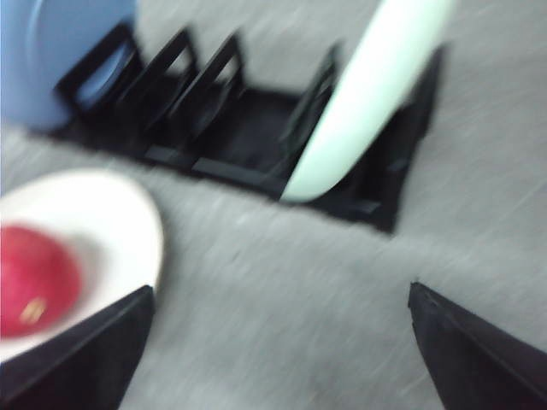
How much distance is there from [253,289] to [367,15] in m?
0.349

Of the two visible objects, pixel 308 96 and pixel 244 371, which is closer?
pixel 244 371

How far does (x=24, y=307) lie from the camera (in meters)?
0.244

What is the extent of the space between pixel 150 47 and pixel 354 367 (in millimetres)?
441

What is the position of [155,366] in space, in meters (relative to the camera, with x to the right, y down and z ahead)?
(-0.083, 0.108, 0.258)

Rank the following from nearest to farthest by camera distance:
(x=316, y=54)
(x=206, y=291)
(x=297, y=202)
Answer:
(x=206, y=291) < (x=297, y=202) < (x=316, y=54)

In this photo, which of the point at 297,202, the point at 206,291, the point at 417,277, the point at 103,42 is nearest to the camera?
the point at 417,277

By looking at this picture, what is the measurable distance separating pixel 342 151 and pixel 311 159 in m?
0.016

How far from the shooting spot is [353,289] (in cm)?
26.6

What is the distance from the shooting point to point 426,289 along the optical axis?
0.399 ft

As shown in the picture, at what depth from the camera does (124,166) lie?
1.225 feet

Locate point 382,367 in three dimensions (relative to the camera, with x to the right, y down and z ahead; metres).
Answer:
(0.061, 0.099, 0.235)

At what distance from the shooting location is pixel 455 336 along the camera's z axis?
96 millimetres

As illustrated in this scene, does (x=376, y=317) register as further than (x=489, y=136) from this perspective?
No

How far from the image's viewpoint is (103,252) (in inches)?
12.61

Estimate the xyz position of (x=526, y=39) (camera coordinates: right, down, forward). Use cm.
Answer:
(24.3, -16.3, 38.2)

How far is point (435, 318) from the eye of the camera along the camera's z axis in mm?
105

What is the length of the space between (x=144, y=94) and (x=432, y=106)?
0.781 ft

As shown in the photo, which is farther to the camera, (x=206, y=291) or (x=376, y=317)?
(x=206, y=291)

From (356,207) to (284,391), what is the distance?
0.132m

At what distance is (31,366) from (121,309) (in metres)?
0.029

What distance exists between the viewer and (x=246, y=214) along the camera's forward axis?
31.7cm

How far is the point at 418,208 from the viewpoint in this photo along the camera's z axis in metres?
0.294
